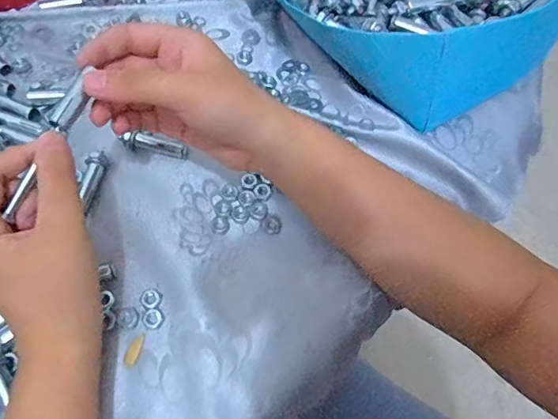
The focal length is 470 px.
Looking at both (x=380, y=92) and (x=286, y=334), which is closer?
(x=286, y=334)

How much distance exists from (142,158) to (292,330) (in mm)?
179

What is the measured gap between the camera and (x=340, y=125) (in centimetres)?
39.5

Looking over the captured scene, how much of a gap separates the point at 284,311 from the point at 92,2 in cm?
34.5

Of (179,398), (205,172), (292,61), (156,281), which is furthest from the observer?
(292,61)

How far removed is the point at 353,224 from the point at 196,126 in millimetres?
120

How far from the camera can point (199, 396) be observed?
0.983 ft

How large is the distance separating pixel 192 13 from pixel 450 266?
0.33 meters

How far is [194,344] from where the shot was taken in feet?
1.03

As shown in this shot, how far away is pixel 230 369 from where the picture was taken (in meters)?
0.31

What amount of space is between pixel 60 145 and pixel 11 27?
0.814 ft

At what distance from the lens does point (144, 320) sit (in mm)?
318

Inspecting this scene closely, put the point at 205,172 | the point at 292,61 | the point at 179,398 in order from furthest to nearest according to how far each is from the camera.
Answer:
the point at 292,61
the point at 205,172
the point at 179,398

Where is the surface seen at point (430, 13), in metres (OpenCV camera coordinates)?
(0.120, -0.156, 0.373)

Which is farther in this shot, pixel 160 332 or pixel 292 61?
pixel 292 61

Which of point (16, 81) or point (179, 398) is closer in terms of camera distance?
point (179, 398)

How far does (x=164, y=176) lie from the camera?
37.1 cm

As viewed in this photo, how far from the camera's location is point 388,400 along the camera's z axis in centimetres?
50.8

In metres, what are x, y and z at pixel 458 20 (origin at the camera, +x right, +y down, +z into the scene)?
(0.140, -0.147, 0.366)

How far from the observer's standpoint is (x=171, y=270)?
1.104 ft

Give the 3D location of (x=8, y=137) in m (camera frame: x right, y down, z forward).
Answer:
(-0.213, -0.057, 0.370)

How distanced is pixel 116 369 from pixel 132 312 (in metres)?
0.04

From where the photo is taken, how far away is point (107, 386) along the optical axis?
0.29 meters
